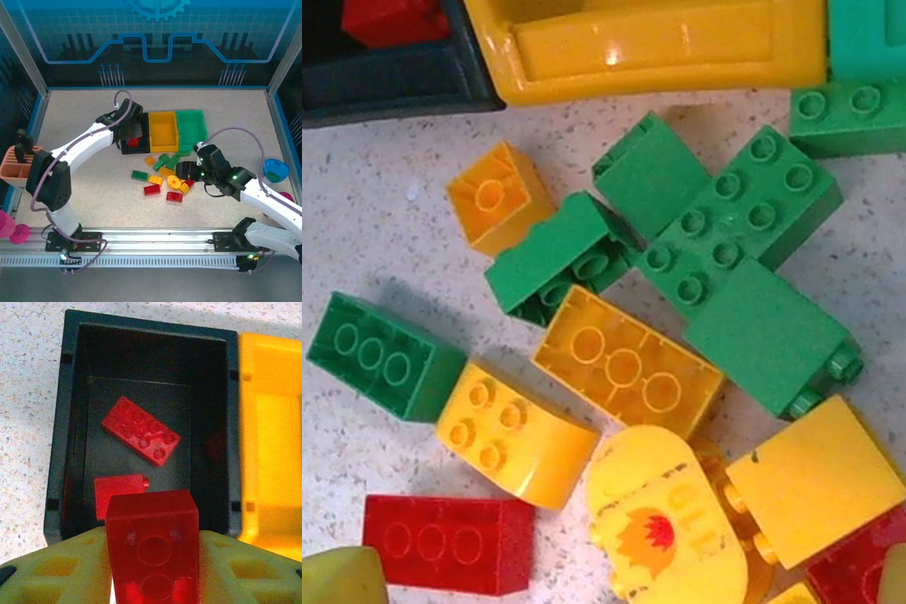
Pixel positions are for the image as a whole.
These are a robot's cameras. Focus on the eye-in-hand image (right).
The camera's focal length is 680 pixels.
* **depth of the yellow bin at column 636, row 27:** 22 cm
* **farther one between the loose legos at column 627, row 364 and the spot at column 846, row 489:** the loose legos at column 627, row 364
* **distance between the spot at column 894, row 266 and the spot at column 313, row 455:** 26 cm
* **estimated depth of the spot at column 484, row 514:** 24 cm
* **closest between the spot at column 894, row 266 and the spot at column 695, row 105:** the spot at column 894, row 266
